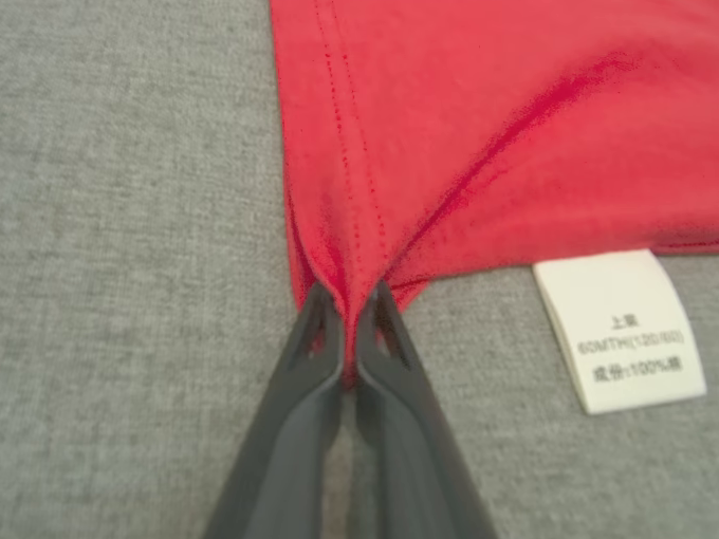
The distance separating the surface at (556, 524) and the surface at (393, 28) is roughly 12.3 centimetres.
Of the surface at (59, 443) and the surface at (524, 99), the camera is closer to the surface at (59, 443).
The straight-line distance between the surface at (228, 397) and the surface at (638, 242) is 9.6 centimetres.
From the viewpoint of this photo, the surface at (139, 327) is 8.3 centimetres away.
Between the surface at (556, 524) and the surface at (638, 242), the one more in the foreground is the surface at (556, 524).
